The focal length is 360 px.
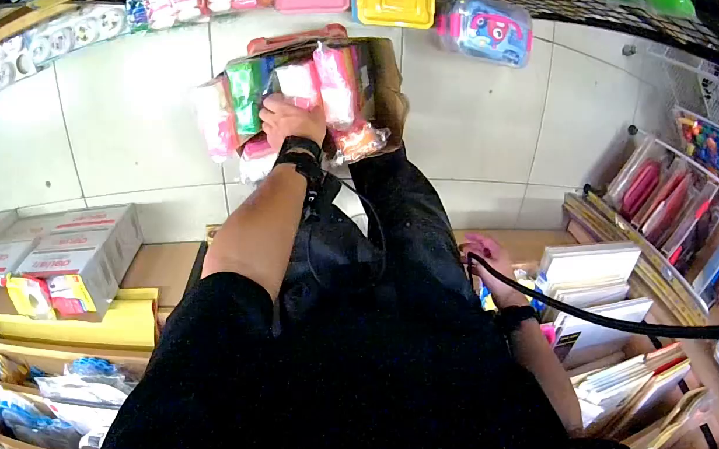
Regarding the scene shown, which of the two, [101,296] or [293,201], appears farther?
[101,296]

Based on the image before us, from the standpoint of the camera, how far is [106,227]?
103.9 centimetres

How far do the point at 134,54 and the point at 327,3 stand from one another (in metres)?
0.644

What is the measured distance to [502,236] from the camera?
5.736 feet

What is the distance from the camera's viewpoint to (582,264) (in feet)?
3.671

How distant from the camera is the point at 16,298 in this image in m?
0.704

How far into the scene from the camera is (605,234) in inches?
57.36

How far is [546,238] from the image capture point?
71.84 inches

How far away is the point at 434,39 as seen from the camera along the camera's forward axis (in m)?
1.132

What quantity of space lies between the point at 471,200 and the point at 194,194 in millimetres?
1146

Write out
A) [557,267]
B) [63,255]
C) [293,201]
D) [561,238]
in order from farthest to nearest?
1. [561,238]
2. [557,267]
3. [63,255]
4. [293,201]

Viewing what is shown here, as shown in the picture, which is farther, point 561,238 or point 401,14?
point 561,238

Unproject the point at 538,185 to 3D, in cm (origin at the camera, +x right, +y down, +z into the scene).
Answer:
(88.7, -20.9, 161.6)

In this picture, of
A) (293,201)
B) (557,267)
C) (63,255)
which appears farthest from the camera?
(557,267)

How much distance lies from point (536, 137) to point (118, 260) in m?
1.742

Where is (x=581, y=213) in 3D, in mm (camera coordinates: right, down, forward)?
(1139, -85, 1586)

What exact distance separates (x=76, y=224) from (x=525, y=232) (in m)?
2.093

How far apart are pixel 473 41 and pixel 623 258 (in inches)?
40.78

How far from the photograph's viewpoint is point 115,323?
2.930 feet

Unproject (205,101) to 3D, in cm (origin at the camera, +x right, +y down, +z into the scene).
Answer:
(-25.6, -21.8, 55.2)

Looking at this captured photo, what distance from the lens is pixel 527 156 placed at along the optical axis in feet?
4.858

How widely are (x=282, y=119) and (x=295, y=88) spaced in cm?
8.0
